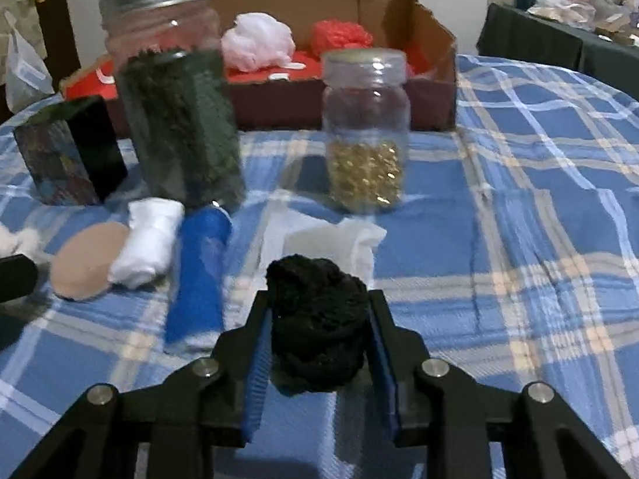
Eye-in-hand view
Is the black knitted ball down or up from the patterned tin near (69, 156), going by the image?
down

From the viewpoint of the camera, is the patterned tin near (69, 156) to the right or left of the blue rolled cloth near (197, 284)?
left

In relation to the tall dark-filled jar, is the patterned tin near (69, 156) right or left in the image?
left

Camera-relative depth: does the pale folded cloth near (322, 242) move closer or farther to get to the black knitted ball?
closer

